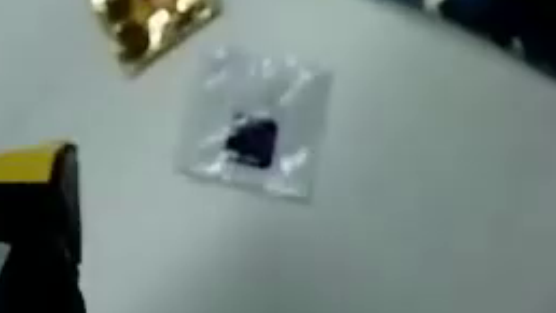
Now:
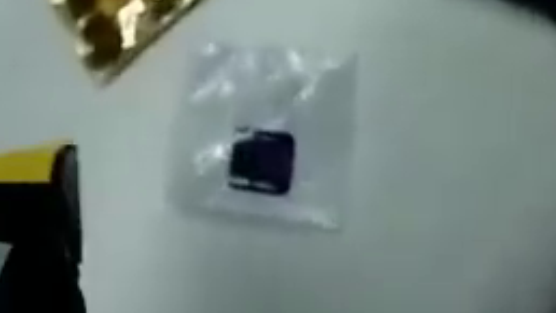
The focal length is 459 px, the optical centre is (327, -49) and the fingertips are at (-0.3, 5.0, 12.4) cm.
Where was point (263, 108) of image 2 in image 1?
[257, 103]
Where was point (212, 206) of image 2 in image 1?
[210, 173]
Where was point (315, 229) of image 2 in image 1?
[292, 199]
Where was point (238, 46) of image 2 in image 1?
[243, 53]
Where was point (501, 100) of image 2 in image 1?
[453, 111]
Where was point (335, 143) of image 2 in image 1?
[310, 131]
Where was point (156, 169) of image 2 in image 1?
[167, 144]
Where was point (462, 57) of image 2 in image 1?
[423, 74]
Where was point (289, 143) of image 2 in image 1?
[273, 128]
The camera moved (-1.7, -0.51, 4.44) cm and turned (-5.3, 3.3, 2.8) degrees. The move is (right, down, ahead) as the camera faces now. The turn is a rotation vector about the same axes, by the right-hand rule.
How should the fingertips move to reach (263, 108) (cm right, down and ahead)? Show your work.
In image 1: (257, 103)
Lens distortion: small
With the camera's turn undone = (257, 103) rotated by (5.3, -3.3, -2.8) degrees = (238, 62)
Shift in y = 62 − 108 = -46 px
Pixels from centre = 62 − (-49) = 111 px
Depth = (focal length × move down − pixels from centre × move ahead) ÷ shift = (459 × (-0.51) − 111 × 4.44) ÷ (-46) = (-234.09 − 492.84) ÷ (-46) = -726.93 ÷ (-46) = 15.8 cm
Right of the camera ≈ -2.3 cm
Down from the camera ≈ 5.7 cm
Offset = (right, down, depth) − fingertips = (-2.3, 5.7, 15.8) − (-0.3, 5.0, 12.4) = (-2.0, 0.7, 3.4) cm
Between the fingers? no
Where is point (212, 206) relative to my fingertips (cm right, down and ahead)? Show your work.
In image 1: (210, 173)
Lens distortion: significant, but it mostly cancels in the depth
With the camera's turn undone = (210, 173) rotated by (5.3, -3.3, -2.8) degrees = (196, 132)
Shift in y = 132 − 206 = -74 px
Pixels from centre = 132 − (-49) = 181 px
Depth = (focal length × move down − pixels from centre × move ahead) ÷ shift = (459 × (-0.51) − 181 × 4.44) ÷ (-74) = (-234.09 − 803.64) ÷ (-74) = -1037.73 ÷ (-74) = 14.0 cm
Right of the camera ≈ -4.1 cm
Down from the camera ≈ 8.9 cm
Offset = (right, down, depth) − fingertips = (-4.1, 8.9, 14.0) − (-0.3, 5.0, 12.4) = (-3.8, 3.9, 1.6) cm
Between the fingers? no
